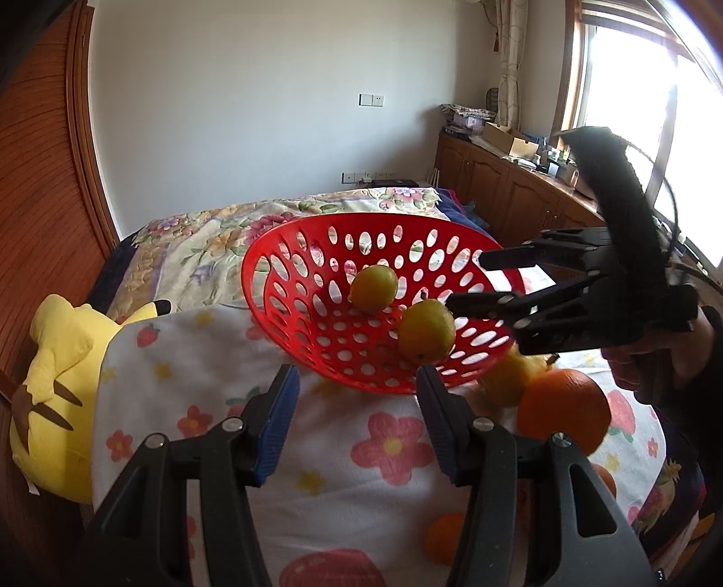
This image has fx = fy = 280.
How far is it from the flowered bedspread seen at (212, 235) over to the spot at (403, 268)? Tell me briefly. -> The distance is about 86.3 centimeters.
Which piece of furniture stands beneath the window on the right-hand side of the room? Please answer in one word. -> Cabinet
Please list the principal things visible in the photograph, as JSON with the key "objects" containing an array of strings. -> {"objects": ["red basket with holes", "yellow-green fruits", "orange fruits", "black gripper", "yellow plush toy", "floral tablecloth", "floral bedding", "wooden cabinets", "window", "curtain", "wall sockets"]}
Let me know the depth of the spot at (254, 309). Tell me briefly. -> Around 17.6 centimeters.
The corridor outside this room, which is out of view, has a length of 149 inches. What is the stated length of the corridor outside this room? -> The stated length of the corridor is 149 inches.
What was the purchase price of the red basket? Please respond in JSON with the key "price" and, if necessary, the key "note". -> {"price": null, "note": "The price of the basket cannot be determined from the photograph."}
